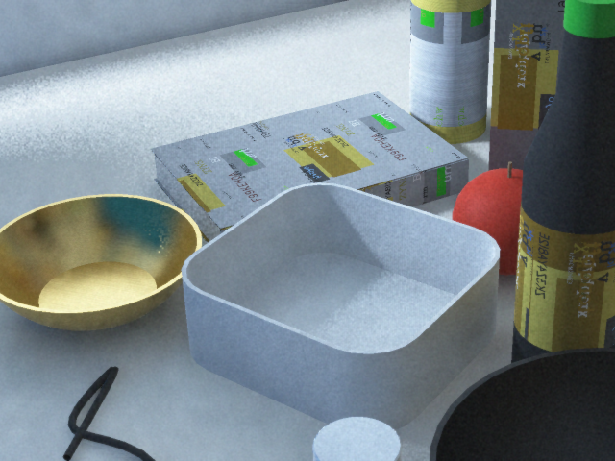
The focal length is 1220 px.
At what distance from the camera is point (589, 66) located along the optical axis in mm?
581

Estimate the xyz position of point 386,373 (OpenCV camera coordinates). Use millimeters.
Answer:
(42, 75, 642)

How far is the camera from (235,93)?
1.042 metres

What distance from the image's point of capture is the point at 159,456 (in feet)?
2.147

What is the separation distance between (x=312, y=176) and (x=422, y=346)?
0.235 m

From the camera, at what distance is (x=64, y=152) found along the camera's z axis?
3.152 ft

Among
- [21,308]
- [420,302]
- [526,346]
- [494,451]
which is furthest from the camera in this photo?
[420,302]

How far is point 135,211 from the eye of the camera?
0.819m

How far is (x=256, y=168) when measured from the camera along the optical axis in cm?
87.0

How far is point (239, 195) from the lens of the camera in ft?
2.750

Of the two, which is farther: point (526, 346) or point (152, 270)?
point (152, 270)

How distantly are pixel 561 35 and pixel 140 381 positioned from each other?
0.334m

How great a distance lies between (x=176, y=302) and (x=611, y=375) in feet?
0.935

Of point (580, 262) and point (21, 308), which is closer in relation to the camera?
point (580, 262)

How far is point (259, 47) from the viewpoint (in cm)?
112.5

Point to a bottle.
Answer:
[579,196]

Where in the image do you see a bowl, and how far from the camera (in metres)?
(89, 260), 0.814 metres

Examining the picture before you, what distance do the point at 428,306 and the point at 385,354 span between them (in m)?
0.127

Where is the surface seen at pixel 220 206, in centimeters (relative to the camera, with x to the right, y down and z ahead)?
(-5.9, -1.6, 82.6)
